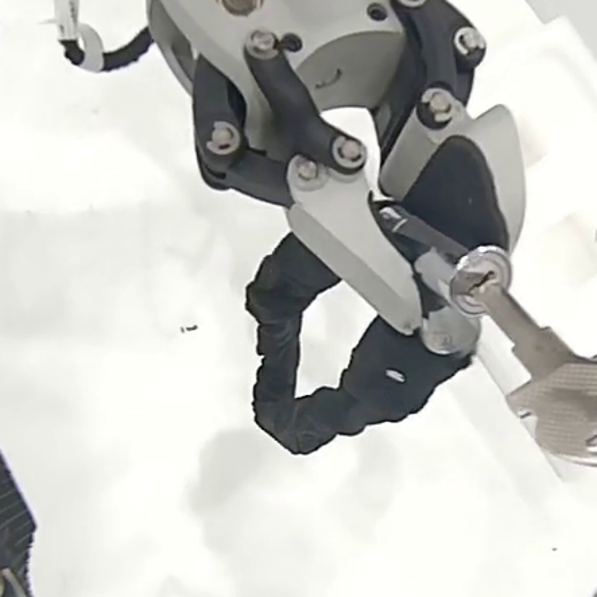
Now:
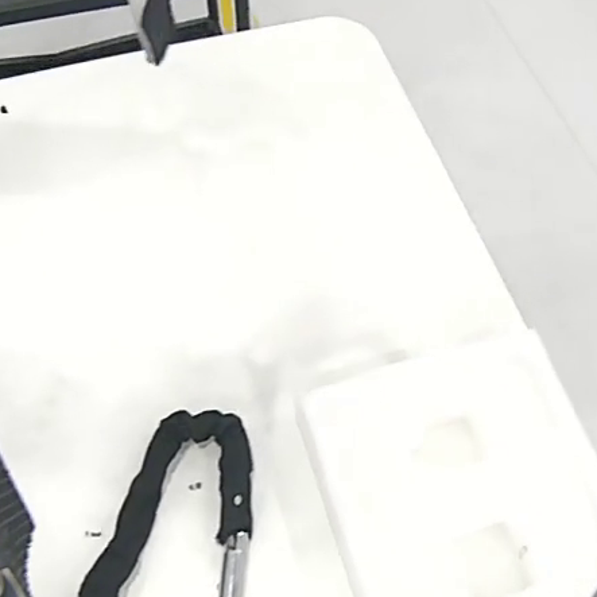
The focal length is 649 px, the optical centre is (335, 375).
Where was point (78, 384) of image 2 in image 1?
[110, 188]
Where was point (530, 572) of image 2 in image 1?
out of view
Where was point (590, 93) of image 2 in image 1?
out of view
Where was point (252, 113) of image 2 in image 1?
out of view
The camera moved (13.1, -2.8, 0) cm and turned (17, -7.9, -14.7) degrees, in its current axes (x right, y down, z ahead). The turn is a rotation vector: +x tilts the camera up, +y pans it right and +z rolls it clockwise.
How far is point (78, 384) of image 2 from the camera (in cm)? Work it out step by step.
Match in image 1: (110, 188)
Lens distortion: small
Without the rotation = (110, 188) rotated by (-17, 7.9, 14.7) degrees = (240, 351)
Disparity in x = 240 - 78 = 162 px
Pixels from centre = 240 - 335 = -95 px
Depth = (focal length * move right - pixels from centre * move ahead) / disparity = (649 * 13.1 - (-95) * 0) / 162 = (8501.9 - 0) / 162 = 8501.9 / 162 = 52.5 cm
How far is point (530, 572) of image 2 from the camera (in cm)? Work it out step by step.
Match in image 1: out of view, so can't triangulate
Depth by eye: about 45.5 cm
